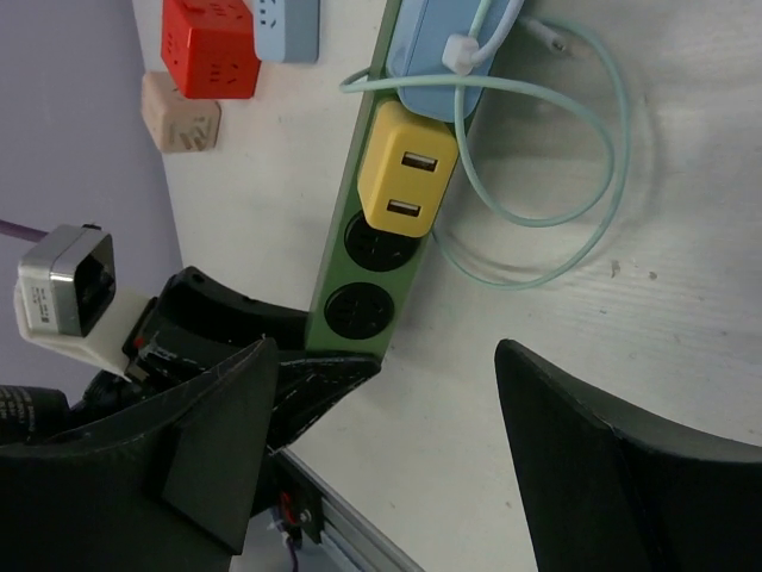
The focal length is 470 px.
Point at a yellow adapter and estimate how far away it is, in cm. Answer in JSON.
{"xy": [411, 151], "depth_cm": 15.9}
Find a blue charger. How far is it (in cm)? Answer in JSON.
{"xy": [426, 23], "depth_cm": 13.9}
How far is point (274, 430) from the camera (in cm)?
26.9
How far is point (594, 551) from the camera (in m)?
0.08
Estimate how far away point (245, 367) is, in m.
0.12
